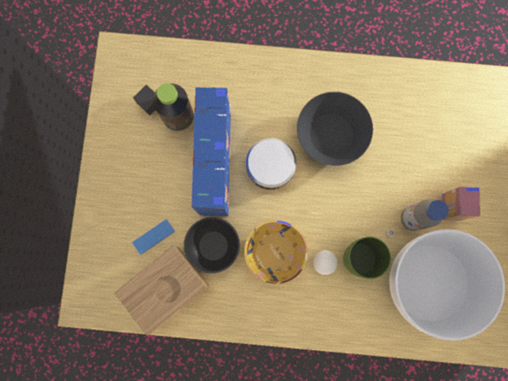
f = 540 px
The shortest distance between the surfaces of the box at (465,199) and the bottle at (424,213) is 0.03 m.
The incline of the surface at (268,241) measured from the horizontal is 0 deg.
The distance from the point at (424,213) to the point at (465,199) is 0.08 m.
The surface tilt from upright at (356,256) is 90 deg.
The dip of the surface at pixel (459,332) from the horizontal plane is 86 deg.
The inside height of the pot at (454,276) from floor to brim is 0.09 m.
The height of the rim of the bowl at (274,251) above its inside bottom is 0.04 m.
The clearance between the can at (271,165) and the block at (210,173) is 0.03 m.
